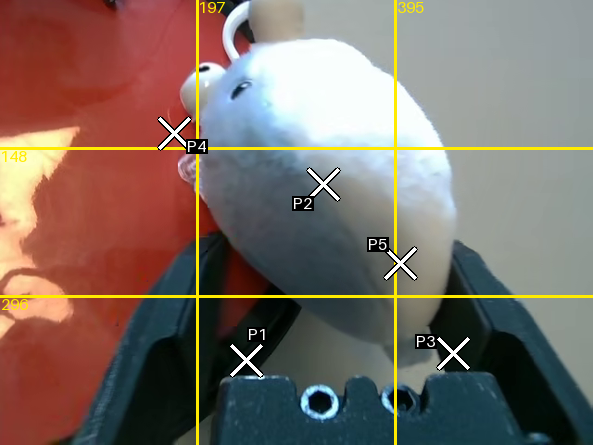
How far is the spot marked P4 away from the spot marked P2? 7.2 centimeters
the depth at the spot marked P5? 9.0 centimeters
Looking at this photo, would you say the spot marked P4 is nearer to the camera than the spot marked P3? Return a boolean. False
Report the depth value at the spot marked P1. 13.2 centimeters
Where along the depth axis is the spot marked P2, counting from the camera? 8.3 centimeters
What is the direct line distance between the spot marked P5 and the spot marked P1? 7.2 centimeters
